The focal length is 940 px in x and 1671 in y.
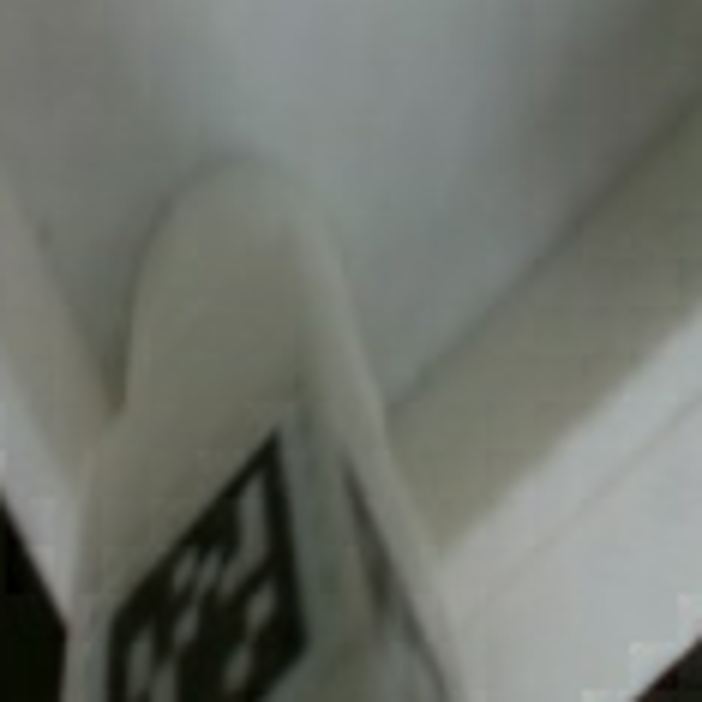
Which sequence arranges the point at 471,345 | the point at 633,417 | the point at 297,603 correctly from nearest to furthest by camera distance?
the point at 297,603, the point at 633,417, the point at 471,345

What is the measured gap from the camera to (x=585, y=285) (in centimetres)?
13.9

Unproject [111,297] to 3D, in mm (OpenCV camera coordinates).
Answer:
(-35, -4, 136)

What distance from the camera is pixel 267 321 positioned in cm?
10.9

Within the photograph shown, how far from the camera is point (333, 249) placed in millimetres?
139

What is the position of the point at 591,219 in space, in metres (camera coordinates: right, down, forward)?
(0.037, -0.011, 0.146)

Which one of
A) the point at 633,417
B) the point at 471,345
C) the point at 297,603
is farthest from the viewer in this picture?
the point at 471,345

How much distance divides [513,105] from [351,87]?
24 millimetres

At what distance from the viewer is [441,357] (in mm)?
148

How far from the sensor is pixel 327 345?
4.23 inches

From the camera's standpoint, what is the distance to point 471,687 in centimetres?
13.3

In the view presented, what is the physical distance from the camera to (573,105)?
14.2 centimetres

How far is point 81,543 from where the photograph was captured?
0.108m

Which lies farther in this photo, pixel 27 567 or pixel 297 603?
pixel 27 567

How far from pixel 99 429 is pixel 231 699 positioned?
2.28 inches

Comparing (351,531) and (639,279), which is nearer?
(351,531)

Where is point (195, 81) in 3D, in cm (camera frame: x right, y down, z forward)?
(-2.2, -2.1, 13.1)

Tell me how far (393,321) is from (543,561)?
0.102ft

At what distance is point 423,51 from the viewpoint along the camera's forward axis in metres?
0.136

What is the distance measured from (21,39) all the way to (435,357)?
6.7 cm
